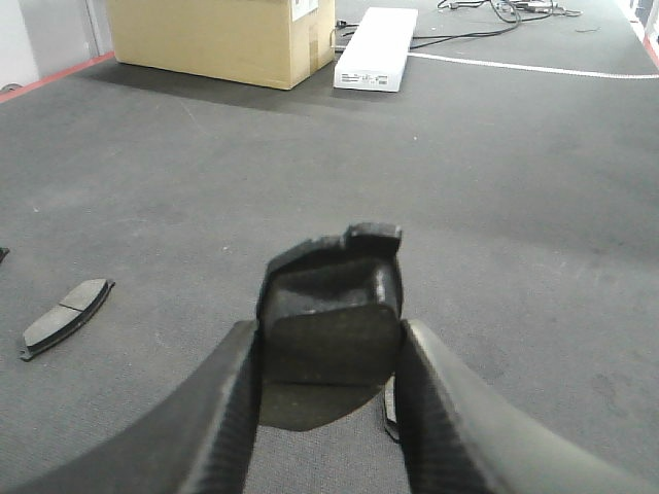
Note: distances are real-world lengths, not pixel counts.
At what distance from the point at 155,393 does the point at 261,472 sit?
0.12 metres

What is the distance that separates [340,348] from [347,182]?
66.2 centimetres

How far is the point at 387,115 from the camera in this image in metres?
0.98

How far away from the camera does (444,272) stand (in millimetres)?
595

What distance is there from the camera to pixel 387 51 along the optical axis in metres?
1.16

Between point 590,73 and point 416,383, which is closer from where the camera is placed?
point 416,383

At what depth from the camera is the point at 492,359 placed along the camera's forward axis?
487 mm

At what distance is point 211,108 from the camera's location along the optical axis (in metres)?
1.00

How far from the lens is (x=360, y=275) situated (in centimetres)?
11.0

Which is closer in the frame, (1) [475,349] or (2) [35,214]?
(1) [475,349]

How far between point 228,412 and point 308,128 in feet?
2.88

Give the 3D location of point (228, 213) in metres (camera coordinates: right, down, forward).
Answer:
(-0.137, -0.023, 0.692)

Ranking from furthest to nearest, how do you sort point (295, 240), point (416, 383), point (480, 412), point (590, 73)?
point (590, 73) > point (295, 240) > point (416, 383) > point (480, 412)

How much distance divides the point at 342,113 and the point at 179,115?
1.021 feet

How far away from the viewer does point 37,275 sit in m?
0.58

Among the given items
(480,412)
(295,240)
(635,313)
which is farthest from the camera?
(295,240)

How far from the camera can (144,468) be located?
64 millimetres

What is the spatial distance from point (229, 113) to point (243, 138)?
0.12m

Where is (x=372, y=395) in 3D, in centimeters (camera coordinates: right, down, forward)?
(1.1, 4.1, 12.8)

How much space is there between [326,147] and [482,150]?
263 mm

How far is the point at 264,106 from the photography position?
1.02m

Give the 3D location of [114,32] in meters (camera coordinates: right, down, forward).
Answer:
(-0.490, -0.455, 1.176)

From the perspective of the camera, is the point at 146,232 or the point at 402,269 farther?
the point at 146,232
